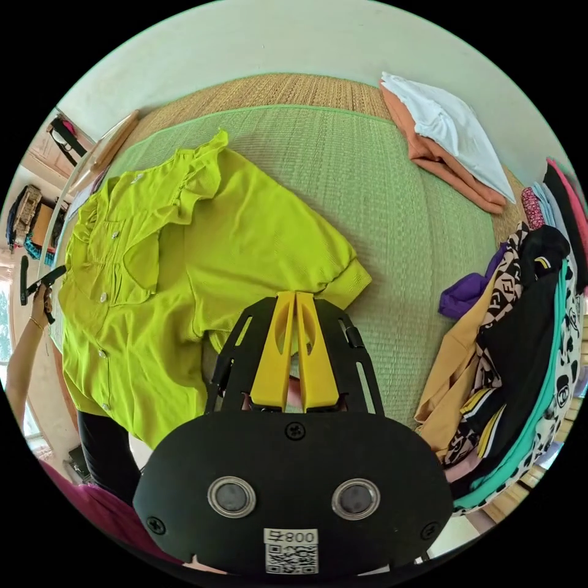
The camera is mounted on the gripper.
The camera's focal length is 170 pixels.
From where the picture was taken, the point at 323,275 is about 17 cm away.
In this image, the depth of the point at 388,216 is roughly 19 cm.
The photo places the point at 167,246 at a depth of 19 cm.
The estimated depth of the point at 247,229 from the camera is 19 cm.
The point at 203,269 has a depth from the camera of 18 cm.
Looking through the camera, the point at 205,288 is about 18 cm away.
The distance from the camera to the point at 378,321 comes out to 18 cm.
